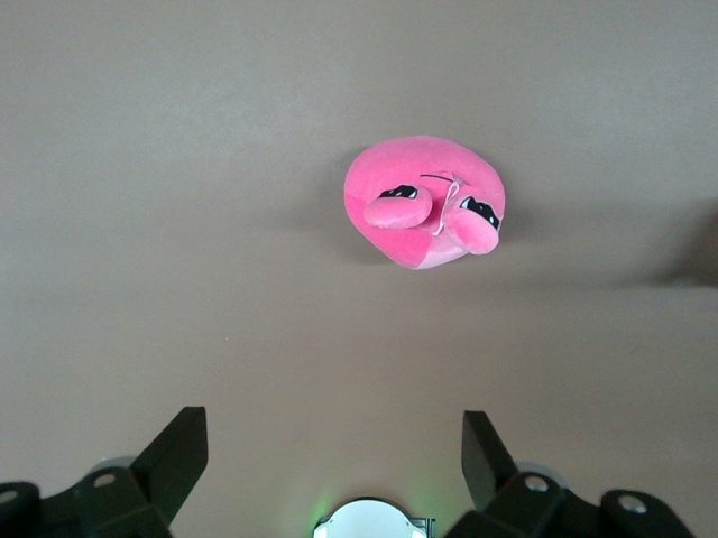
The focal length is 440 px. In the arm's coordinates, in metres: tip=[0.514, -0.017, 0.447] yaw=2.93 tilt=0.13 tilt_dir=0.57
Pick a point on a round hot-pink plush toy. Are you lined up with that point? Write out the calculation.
Round hot-pink plush toy: at (424, 198)
Going straight down, the gripper lands at: (384, 261)
Error right in the picture ≈ 0.044 m
Error up in the picture ≈ 0.085 m
Picture right, in the arm's axes = (cos(yaw), sin(yaw)) = (cos(2.93), sin(2.93)) = (-0.978, 0.210)
Picture up, in the arm's axes = (-sin(yaw), cos(yaw)) = (-0.210, -0.978)
Move = error right * picture right + error up * picture up = 0.044 * (-0.978, 0.210) + 0.085 * (-0.210, -0.978) = (-0.061, -0.074) m
Target = tip + move = (0.514, -0.017) + (-0.061, -0.074) = (0.453, -0.091) m
Length of the move = sqrt((-0.061)^2 + (-0.074)^2) = 0.096 m
Lined up (within 0.02 m)? 0.096 >= 0.02, so no
